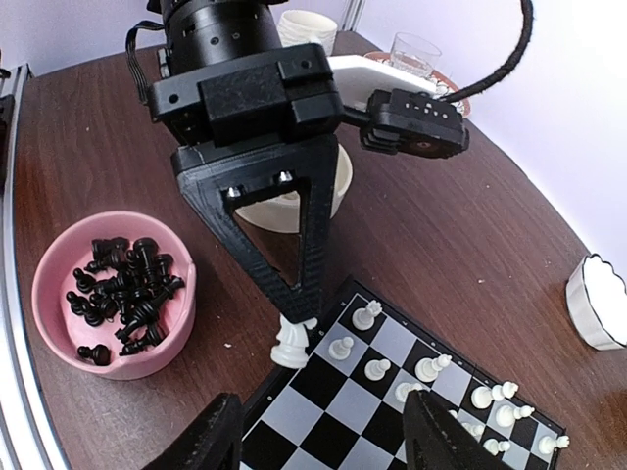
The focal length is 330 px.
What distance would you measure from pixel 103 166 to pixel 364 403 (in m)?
0.335

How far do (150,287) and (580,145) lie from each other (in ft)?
2.068

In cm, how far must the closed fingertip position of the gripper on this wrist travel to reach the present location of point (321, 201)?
8.0

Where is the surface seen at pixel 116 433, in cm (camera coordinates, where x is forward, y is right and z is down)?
(17.2, -14.1, 14.0)

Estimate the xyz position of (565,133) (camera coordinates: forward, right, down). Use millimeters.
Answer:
(442, 422, -169)

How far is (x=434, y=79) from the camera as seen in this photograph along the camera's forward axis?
0.568 metres

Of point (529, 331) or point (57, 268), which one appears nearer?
point (57, 268)

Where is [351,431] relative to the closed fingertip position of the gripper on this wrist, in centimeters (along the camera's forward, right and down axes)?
(11.0, 2.1, 8.4)

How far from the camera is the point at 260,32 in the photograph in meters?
0.129

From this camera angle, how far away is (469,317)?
303 mm

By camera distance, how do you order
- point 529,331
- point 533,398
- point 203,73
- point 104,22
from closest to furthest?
point 203,73
point 533,398
point 529,331
point 104,22

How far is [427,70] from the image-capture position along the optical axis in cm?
48.2

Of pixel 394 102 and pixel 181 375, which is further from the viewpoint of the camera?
pixel 181 375

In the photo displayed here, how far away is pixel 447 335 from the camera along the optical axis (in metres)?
0.285

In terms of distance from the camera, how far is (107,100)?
0.360 m

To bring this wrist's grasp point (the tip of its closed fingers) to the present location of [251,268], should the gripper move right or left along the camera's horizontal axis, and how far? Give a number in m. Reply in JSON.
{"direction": "left", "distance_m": 0.029}

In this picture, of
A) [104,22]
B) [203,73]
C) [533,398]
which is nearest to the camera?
[203,73]

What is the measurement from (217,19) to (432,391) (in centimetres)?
28.1

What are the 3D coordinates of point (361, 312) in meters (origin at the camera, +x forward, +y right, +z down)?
(0.249, 0.033, 0.062)

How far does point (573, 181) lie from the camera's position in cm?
45.7

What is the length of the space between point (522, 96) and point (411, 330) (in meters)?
0.486

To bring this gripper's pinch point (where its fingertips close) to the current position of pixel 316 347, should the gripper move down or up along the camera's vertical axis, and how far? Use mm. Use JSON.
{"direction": "down", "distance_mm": 30}

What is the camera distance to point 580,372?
293mm

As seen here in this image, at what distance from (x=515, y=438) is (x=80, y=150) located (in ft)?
1.735

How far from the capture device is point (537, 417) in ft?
0.767

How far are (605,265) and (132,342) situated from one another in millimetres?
576

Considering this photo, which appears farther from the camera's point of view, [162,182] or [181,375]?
[162,182]
